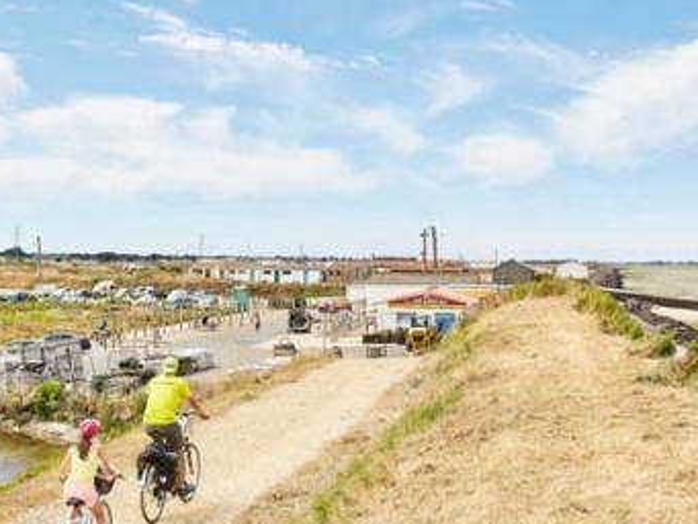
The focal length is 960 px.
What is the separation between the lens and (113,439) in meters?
25.2

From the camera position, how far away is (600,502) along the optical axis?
975 cm

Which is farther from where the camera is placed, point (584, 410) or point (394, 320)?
point (394, 320)

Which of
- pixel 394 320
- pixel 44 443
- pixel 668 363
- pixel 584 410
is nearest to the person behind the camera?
pixel 584 410

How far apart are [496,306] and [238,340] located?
28.3 metres

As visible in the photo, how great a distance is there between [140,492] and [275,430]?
778 cm

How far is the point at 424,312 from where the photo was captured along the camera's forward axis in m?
50.3

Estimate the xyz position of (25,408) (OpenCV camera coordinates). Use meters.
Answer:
(-14.23, 6.45, 41.58)

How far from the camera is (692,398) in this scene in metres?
15.4

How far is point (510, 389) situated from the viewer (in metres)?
17.5

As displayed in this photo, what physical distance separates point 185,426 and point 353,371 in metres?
21.5

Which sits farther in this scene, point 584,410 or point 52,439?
point 52,439

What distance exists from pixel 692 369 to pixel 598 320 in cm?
1199

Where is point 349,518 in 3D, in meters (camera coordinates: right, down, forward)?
(0.00, 2.85, 10.66)

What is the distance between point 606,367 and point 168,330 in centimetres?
6290

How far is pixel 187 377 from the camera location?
47763 mm

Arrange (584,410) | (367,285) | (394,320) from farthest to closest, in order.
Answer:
(367,285) → (394,320) → (584,410)

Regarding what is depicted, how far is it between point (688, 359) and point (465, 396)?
14.2ft

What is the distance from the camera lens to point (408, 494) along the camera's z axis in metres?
11.2

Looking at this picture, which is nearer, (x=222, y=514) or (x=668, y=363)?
(x=222, y=514)

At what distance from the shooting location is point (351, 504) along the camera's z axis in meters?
11.5

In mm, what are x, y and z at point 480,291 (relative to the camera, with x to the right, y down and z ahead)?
(7737, 1795, 57726)

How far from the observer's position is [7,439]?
3830 centimetres
